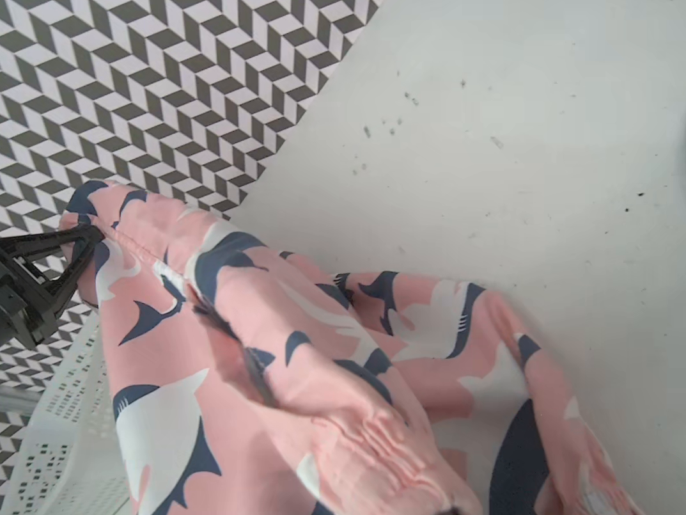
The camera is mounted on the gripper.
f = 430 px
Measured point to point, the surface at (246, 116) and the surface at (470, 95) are 35.0 centimeters apart.
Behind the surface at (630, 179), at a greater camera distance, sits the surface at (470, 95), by 10.5 centimeters.
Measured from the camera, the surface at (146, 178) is 60.8 centimeters away.
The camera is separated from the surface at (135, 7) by 48.8 centimeters.
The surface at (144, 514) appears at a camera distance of 14.8 centimeters.
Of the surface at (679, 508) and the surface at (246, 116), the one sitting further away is the surface at (246, 116).
